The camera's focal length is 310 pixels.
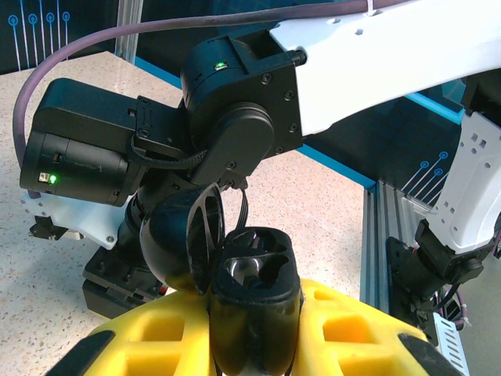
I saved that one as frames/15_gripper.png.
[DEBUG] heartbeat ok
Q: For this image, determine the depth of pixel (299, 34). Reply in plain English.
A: Pixel (299, 34) has a depth from the camera of 17.6cm.
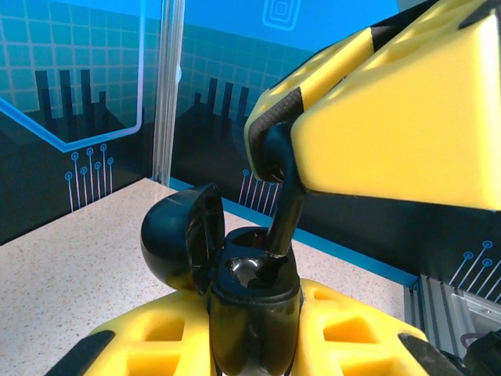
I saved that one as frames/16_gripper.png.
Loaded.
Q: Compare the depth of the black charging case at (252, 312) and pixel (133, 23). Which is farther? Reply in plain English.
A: Of the two, the black charging case at (252, 312) and pixel (133, 23), the farther is pixel (133, 23).
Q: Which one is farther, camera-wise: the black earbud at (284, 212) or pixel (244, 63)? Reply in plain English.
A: Checking the black earbud at (284, 212) against pixel (244, 63), the farther from the camera turns out to be pixel (244, 63).
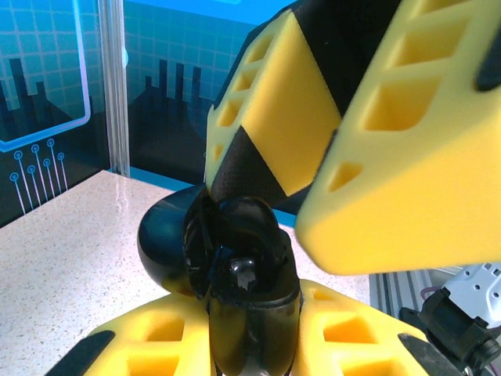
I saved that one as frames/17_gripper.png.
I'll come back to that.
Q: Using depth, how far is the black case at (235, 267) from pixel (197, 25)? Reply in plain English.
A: Measured point to point, the black case at (235, 267) and pixel (197, 25) are 69.7cm apart.
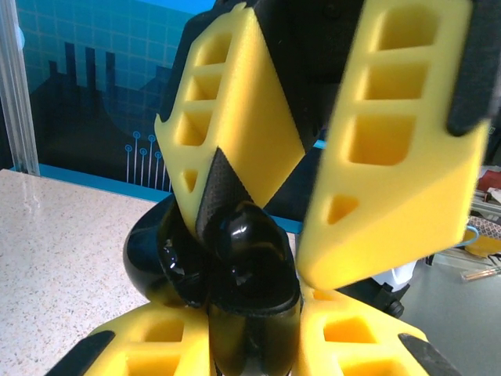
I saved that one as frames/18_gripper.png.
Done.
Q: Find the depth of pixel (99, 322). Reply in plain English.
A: In camera coordinates, pixel (99, 322) has a depth of 44.0cm.
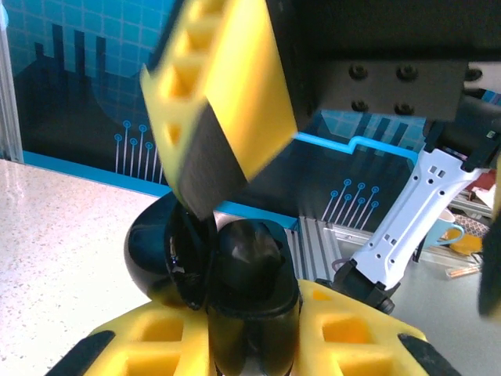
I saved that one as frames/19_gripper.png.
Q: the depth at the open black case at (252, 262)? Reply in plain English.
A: The estimated depth of the open black case at (252, 262) from the camera is 6.9cm.
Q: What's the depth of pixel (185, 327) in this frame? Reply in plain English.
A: The estimated depth of pixel (185, 327) from the camera is 6.4cm.
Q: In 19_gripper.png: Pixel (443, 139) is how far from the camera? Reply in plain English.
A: Pixel (443, 139) is at a depth of 36.1cm.
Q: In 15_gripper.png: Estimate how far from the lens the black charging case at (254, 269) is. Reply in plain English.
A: The z-distance from the camera to the black charging case at (254, 269) is 8.1cm.
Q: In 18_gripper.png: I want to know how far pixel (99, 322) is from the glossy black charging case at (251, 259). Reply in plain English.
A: Going straight from pixel (99, 322) to the glossy black charging case at (251, 259) covers 46.8cm.
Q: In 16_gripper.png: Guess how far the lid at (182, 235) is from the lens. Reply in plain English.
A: Along the camera's viewing axis, the lid at (182, 235) is 6.7cm out.
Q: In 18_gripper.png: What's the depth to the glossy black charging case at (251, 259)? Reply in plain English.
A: Looking through the camera, the glossy black charging case at (251, 259) is about 6.9cm away.
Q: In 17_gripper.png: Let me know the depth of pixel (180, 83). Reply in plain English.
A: The distance from the camera to pixel (180, 83) is 72.0cm.
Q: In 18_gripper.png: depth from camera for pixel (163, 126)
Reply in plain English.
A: Pixel (163, 126) sits 8.3cm from the camera.
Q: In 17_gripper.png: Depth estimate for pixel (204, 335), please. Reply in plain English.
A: Pixel (204, 335) appears at a camera distance of 6.1cm.
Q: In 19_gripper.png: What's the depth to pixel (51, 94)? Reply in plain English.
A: The image puts pixel (51, 94) at a depth of 67.1cm.
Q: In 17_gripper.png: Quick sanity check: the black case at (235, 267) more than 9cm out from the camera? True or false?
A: false
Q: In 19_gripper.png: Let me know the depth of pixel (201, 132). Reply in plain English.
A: From the lens, pixel (201, 132) is about 6.9cm away.
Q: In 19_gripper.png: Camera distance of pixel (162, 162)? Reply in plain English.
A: The distance from the camera to pixel (162, 162) is 7.0cm.
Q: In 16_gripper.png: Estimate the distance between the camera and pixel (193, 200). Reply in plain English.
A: Pixel (193, 200) is at a depth of 7.8cm.
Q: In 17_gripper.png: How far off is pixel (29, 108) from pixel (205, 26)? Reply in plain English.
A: The 3D distance between pixel (205, 26) and pixel (29, 108) comes to 38.6cm.
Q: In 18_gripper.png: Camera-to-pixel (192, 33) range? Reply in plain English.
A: In camera coordinates, pixel (192, 33) has a depth of 8.9cm.
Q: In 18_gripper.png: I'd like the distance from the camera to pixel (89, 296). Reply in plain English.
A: Seen from the camera, pixel (89, 296) lies at a depth of 47.4cm.
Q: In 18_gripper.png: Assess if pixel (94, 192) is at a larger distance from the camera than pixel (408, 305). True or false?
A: true
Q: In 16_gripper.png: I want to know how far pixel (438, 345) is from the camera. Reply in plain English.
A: The range from the camera to pixel (438, 345) is 53.0cm.
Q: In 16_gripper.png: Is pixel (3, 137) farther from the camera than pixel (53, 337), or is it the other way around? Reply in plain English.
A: From the camera's viewpoint, the farther of pixel (3, 137) and pixel (53, 337) is pixel (3, 137).
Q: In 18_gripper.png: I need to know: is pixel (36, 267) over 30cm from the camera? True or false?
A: true
